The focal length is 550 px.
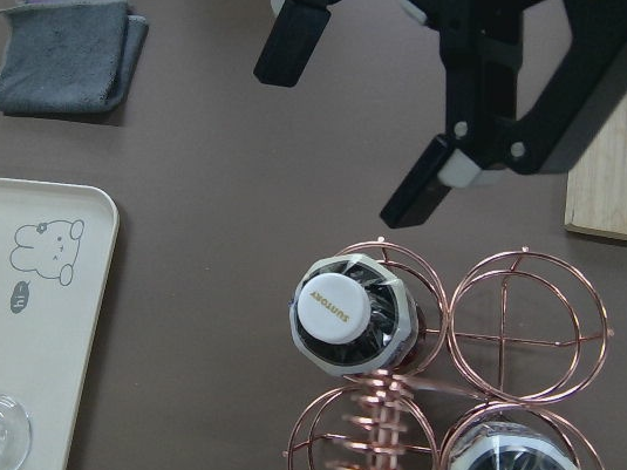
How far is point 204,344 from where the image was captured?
0.452m

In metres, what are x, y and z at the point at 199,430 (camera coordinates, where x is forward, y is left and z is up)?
(0.436, 0.091, -0.156)

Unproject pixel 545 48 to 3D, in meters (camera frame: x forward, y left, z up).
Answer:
(0.489, -0.208, 0.167)

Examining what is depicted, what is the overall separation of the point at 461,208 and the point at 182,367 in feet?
0.877

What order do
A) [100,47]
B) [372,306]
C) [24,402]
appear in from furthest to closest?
[100,47]
[24,402]
[372,306]

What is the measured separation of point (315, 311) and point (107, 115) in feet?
1.185

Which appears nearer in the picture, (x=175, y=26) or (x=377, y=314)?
(x=377, y=314)

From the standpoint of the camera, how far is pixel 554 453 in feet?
0.908

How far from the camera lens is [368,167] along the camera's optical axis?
477 millimetres

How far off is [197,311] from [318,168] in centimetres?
16.1

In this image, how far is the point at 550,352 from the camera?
0.428 metres

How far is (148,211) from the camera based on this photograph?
484 mm

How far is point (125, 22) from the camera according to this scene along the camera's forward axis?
52.4 centimetres

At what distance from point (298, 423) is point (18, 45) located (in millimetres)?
446

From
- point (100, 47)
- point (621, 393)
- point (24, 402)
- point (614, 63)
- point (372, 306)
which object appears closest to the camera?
point (614, 63)

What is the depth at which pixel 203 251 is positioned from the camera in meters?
0.471

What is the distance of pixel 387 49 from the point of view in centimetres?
50.2

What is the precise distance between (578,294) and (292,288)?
0.229m

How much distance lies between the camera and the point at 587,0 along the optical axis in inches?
5.34

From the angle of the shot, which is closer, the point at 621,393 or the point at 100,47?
the point at 621,393

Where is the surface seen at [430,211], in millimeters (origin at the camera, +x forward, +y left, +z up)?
(199, -43, 9)

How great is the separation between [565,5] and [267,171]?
0.360 m

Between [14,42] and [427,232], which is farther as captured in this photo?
[14,42]
